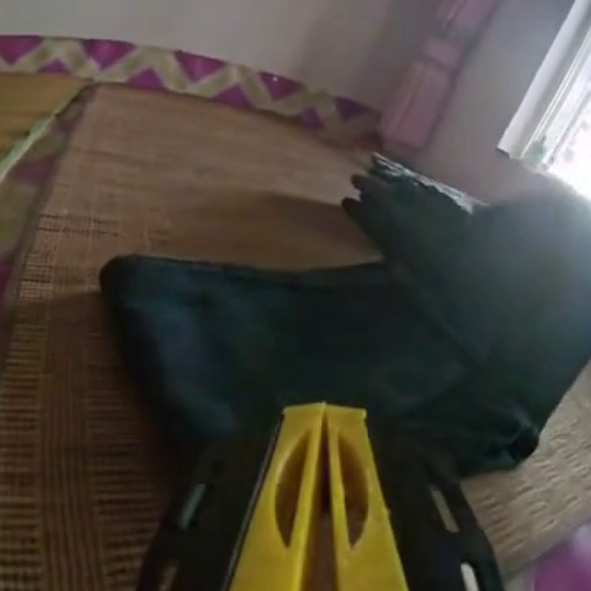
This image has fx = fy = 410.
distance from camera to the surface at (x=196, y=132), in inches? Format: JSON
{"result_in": 50.0}
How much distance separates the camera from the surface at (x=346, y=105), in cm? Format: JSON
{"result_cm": 242.3}
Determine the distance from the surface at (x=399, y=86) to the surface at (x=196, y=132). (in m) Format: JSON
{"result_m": 1.673}
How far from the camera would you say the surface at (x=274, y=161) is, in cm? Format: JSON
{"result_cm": 124.5}
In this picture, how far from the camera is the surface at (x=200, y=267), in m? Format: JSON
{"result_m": 0.500}
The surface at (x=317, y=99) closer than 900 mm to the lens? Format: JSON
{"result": false}
